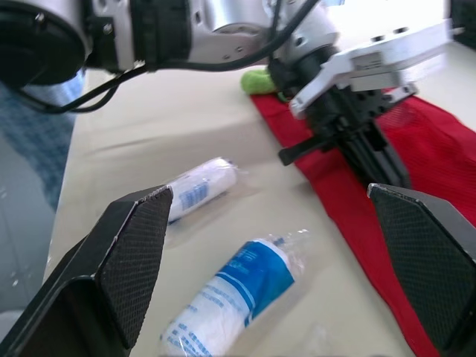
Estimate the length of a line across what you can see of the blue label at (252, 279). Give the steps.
Physical span ~ 3.5 cm
Opposite edges: (232, 257), (272, 301)
Apparent span = sqrt((272 - 232)**2 + (301 - 257)**2) = 59 px
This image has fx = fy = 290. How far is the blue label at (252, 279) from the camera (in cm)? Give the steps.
Depth = focal length * physical span / apparent span = 290 * 3.5 / 59 = 17.2 cm
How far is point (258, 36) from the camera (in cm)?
22.0
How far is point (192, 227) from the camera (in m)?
0.22
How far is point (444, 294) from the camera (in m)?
0.07
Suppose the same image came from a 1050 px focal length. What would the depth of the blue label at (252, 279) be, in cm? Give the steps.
Depth = focal length * physical span / apparent span = 1050 * 3.5 / 59 = 62.3 cm
